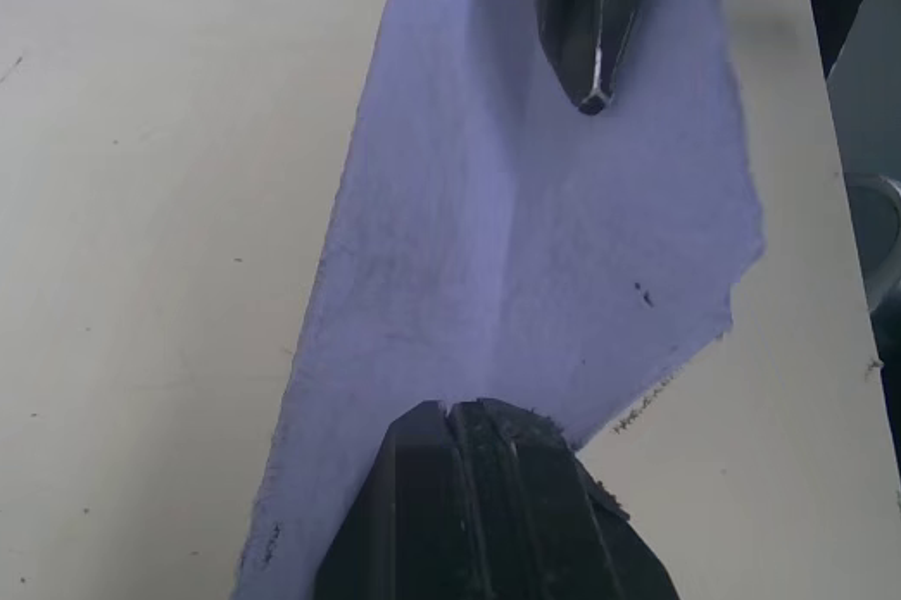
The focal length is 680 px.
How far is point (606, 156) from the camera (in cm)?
11.1
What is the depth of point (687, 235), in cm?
10.6
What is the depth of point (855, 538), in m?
0.102
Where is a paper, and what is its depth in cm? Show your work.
Location: (534, 254)
Edge pixels: (313, 292), (653, 383)
Size in pixels = √((653 − 313)² + (383 − 292)²) = 352 px
Physical size ≈ 5.5 cm
Distance = focal length × physical size / size in pixels = 680 × 5.5 / 352 = 10.6 cm
